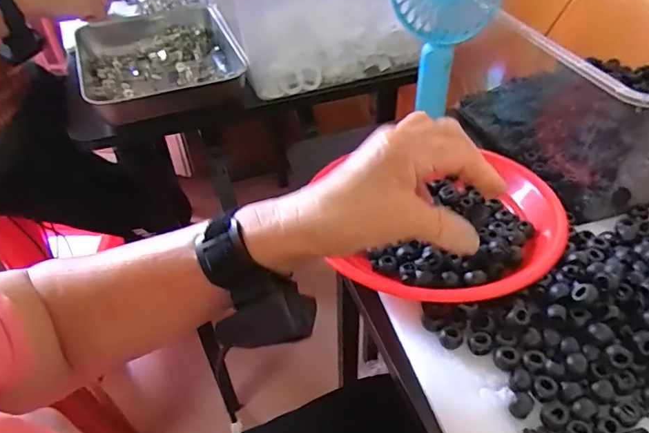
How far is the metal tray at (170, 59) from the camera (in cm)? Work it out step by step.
Edges: (77, 73), (232, 41)
True span ≈ 23.0 cm
Apparent span = sqrt((232 - 77)^2 + (73 - 41)^2) = 158 px
Focal length ≈ 500 px
Distance = focal length * true span / apparent span = 500 * 23.0 / 158 = 72.8 cm
